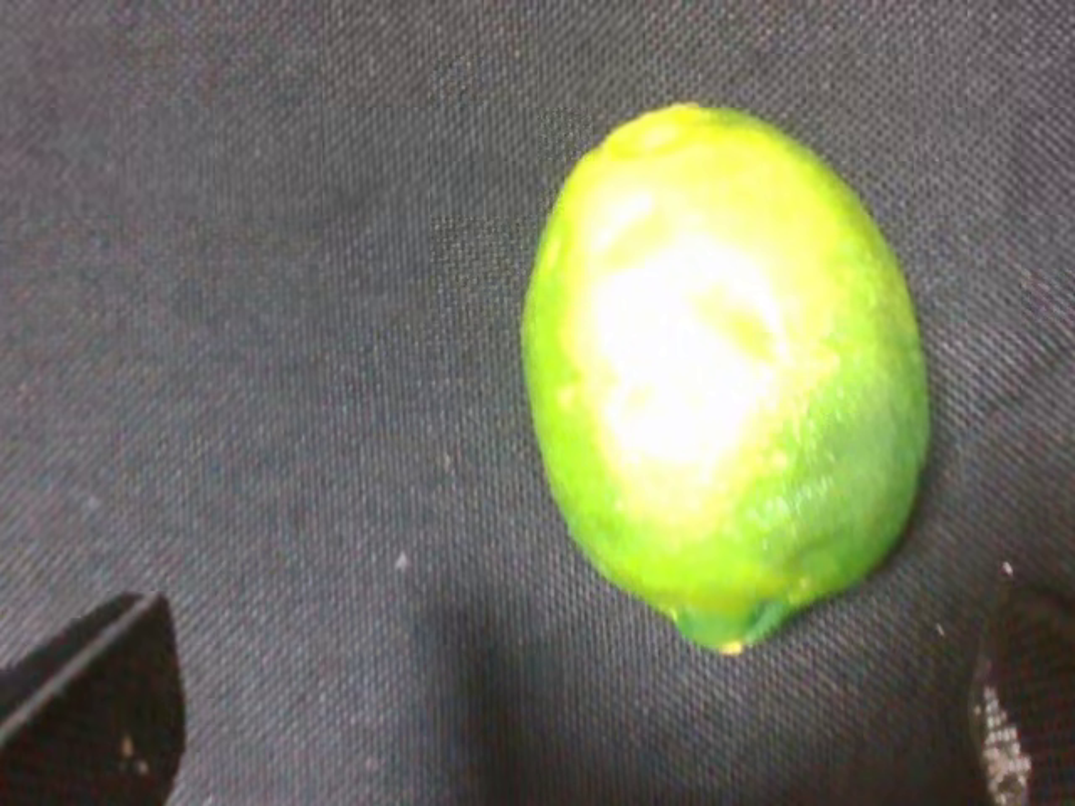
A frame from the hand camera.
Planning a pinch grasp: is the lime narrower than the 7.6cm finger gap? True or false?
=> true
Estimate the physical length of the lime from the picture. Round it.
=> I make the lime about 9cm.
